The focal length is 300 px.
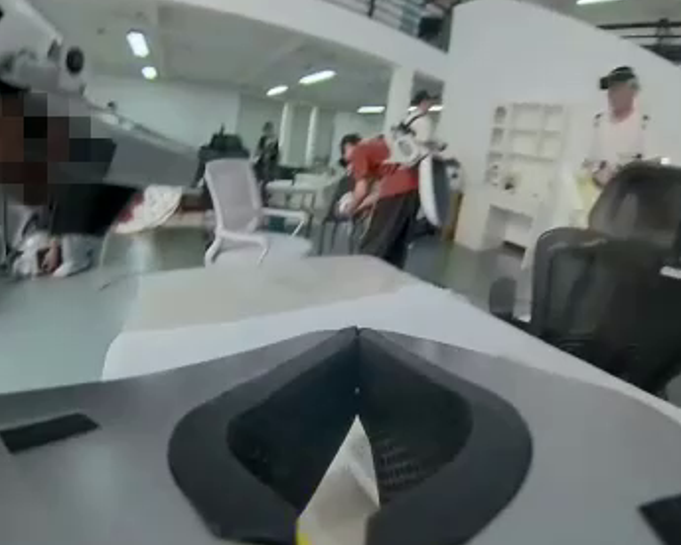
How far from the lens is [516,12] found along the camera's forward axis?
8.324 feet

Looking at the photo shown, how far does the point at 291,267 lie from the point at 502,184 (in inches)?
142.36

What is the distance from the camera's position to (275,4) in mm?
2428

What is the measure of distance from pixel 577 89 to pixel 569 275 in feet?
11.495

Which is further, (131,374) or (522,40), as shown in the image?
(522,40)

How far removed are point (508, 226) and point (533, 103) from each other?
1.644 m

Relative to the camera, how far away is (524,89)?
9.357 ft

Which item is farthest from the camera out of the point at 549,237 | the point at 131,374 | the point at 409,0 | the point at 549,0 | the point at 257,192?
the point at 549,0

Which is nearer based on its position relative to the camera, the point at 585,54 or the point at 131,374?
the point at 131,374

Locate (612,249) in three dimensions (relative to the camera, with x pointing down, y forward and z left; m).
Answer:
(-0.008, 0.409, -0.471)

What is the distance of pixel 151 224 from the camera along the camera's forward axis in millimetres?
1436

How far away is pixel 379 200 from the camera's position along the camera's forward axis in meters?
1.763

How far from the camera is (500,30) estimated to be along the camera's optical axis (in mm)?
2829

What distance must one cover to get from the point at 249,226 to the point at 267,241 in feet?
1.405

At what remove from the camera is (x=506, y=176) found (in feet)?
11.074

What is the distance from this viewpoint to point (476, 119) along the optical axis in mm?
3544

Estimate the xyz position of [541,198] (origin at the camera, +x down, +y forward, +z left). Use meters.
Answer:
(-0.778, 3.090, -2.451)

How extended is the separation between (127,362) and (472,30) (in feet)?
16.916

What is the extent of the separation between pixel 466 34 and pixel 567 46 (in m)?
1.704

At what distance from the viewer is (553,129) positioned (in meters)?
2.706

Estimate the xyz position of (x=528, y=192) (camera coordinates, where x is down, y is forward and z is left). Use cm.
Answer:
(-89.0, 322.2, -235.3)

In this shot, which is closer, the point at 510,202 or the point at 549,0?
the point at 510,202

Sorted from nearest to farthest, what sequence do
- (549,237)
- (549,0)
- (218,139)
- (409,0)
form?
(549,237), (218,139), (409,0), (549,0)
